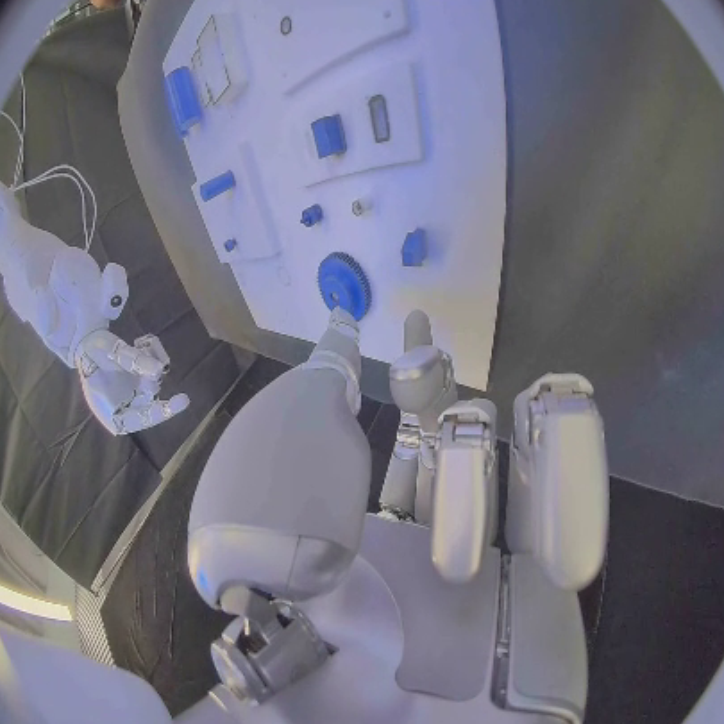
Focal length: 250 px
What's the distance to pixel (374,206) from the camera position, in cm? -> 17.8
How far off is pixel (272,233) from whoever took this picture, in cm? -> 25.2
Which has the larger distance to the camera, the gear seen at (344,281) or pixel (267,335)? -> pixel (267,335)
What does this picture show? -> It shows a robot hand reaching toward a white board with blue blocks, pegs and a gear on it, with a second robot hand off to the left.
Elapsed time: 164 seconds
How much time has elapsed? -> 164 seconds have elapsed.
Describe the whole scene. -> A silvery-grey robot hand reaches toward a white board that holds several blue parts, including a round toothed gear. Another pale robot hand is on the left, in front of dark fabric. White cables hang near the left edge of the view.
